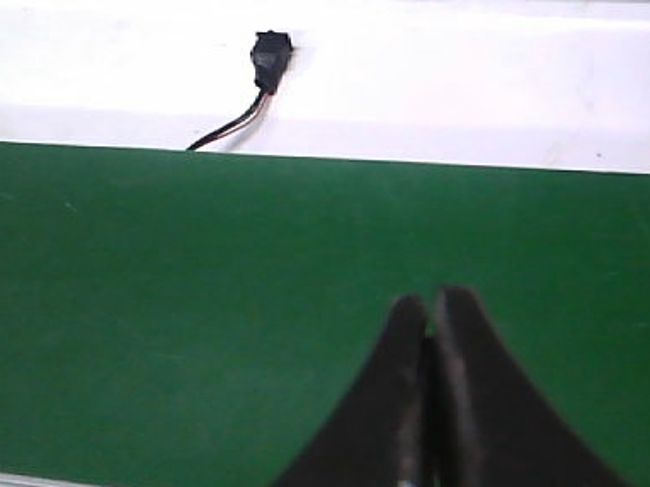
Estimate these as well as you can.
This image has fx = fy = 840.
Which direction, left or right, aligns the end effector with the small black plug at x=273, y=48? left
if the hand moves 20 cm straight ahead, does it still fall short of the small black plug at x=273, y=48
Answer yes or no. yes
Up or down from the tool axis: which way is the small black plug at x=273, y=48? down
